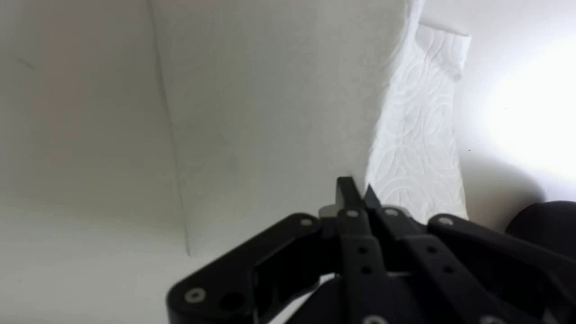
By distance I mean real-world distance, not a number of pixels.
- the point at [391, 150] to the point at [533, 114] straight line: 135 mm
- lens-to-towel at [419, 121] distance: 231 mm
